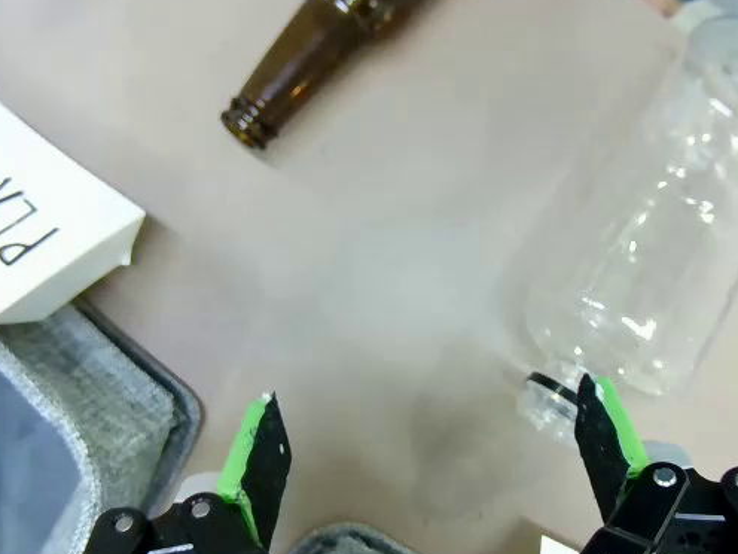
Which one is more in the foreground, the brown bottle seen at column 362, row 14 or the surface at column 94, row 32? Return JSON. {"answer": "brown bottle seen at column 362, row 14"}
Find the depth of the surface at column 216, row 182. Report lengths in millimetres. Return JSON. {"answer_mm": 255}
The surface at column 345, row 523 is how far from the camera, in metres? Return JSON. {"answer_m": 0.242}
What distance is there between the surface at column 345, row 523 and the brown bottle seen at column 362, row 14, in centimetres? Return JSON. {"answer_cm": 23.5}
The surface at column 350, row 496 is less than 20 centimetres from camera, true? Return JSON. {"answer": false}
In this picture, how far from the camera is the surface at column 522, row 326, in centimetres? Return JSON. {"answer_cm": 25.5}
